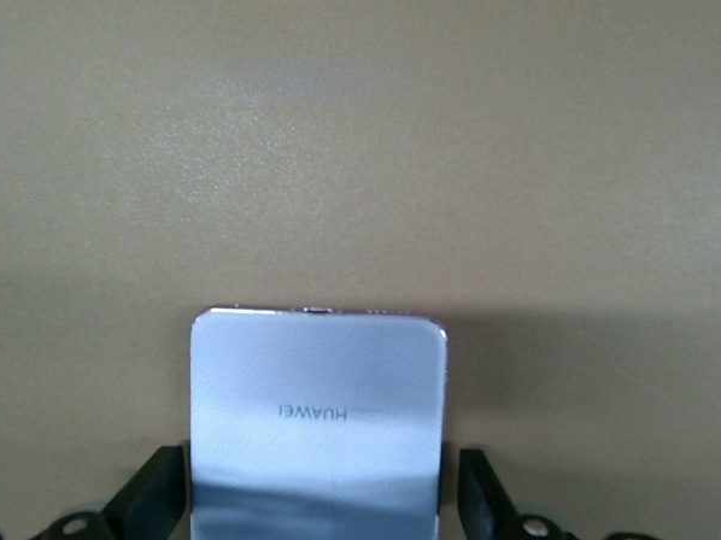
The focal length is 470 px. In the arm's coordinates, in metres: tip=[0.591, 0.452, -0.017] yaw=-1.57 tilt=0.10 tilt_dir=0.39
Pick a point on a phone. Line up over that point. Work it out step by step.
Phone: pixel (318, 422)
Spot straight below the gripper: (326, 460)
Gap right in the image ≈ 0.000 m
Gap up in the image ≈ 0.023 m
Image right, in the arm's axes = (cos(yaw), sin(yaw)) = (cos(-1.57), sin(-1.57)) = (0.001, -1.000)
Image up, in the arm's axes = (-sin(yaw), cos(yaw)) = (1.000, 0.001)
Move = gap right · image right + gap up · image up = 0.000 · (0.001, -1.000) + 0.023 · (1.000, 0.001) = (0.023, 0.000) m
Target = tip + move = (0.591, 0.452) + (0.023, 0.000) = (0.614, 0.452) m
Distance to move = √(0.023² + 0.000²) = 0.023 m
Lined up before the move (within 0.02 m)? 0.023 ≥ 0.02, so no
